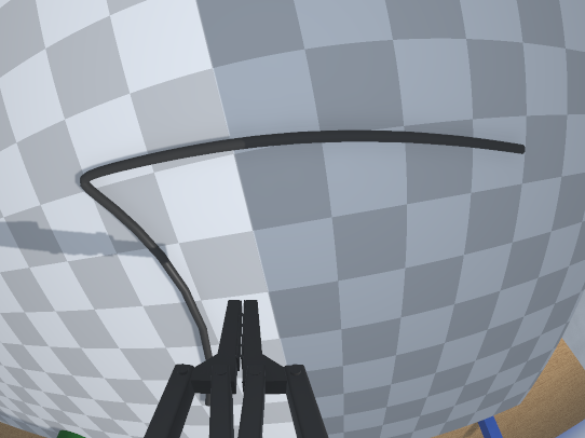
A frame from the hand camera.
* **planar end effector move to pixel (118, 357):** 12 centimeters left, 12 centimeters down.
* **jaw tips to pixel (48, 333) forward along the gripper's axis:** 5 centimeters.
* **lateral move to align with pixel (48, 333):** 19 centimeters left.
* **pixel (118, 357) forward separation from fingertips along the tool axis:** 5 centimeters.
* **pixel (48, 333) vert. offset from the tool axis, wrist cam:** 10 centimeters down.
